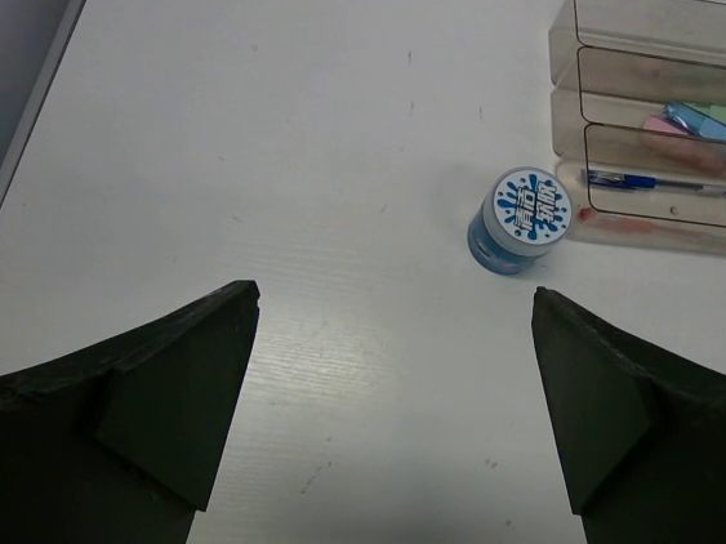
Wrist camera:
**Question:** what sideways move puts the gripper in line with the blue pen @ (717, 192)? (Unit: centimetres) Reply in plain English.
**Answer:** The sideways correction needed to align the end effector with the blue pen @ (717, 192) is 28.8 cm right.

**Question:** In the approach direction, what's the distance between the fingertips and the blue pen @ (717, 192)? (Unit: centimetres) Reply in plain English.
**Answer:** The along-axis distance from the fingertips to the blue pen @ (717, 192) works out to 25.1 cm.

